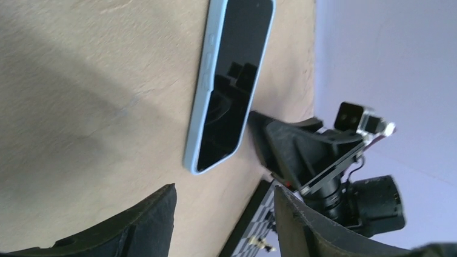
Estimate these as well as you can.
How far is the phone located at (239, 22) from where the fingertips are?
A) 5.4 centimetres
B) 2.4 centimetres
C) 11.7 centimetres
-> C) 11.7 centimetres
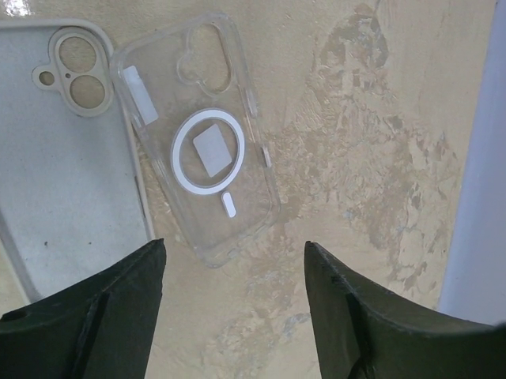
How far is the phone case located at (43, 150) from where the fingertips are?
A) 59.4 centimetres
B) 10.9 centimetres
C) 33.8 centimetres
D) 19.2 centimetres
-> B) 10.9 centimetres
